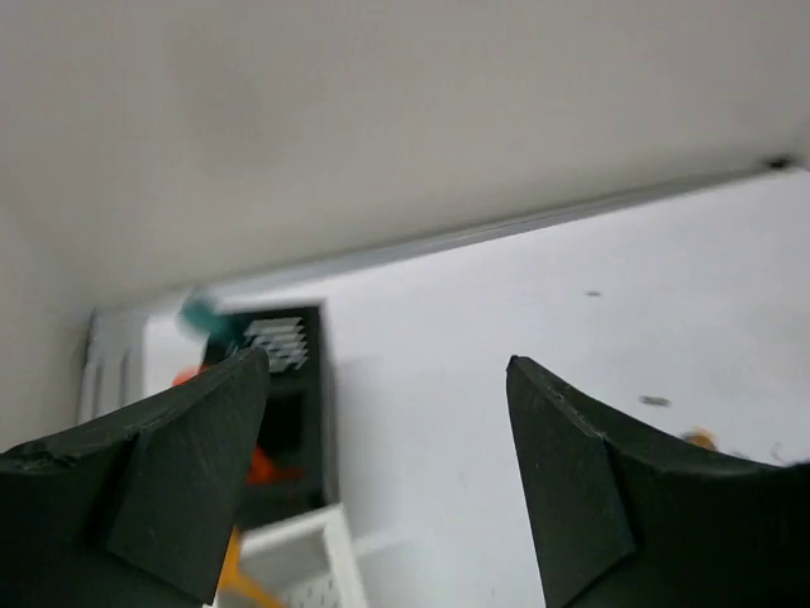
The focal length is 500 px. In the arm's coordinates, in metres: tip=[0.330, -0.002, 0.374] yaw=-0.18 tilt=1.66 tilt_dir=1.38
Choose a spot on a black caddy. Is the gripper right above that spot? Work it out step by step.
Black caddy: pixel (289, 405)
Going straight down, the gripper lands: below the picture
Error right in the picture ≈ -0.100 m
Error up in the picture ≈ 0.146 m
Picture right, in the arm's axes = (cos(yaw), sin(yaw)) = (cos(-0.18), sin(-0.18)) = (0.984, -0.179)
Picture up, in the arm's axes = (-sin(yaw), cos(yaw)) = (0.179, 0.984)
Move = error right · picture right + error up · picture up = -0.100 · (0.984, -0.179) + 0.146 · (0.179, 0.984) = (-0.072, 0.162) m
Goal = tip + move = (0.330, -0.002) + (-0.072, 0.162) = (0.258, 0.160) m
Length of the move = √((-0.072)² + 0.162²) = 0.177 m
Lined up (within 0.02 m)? 0.177 ≥ 0.02, so no
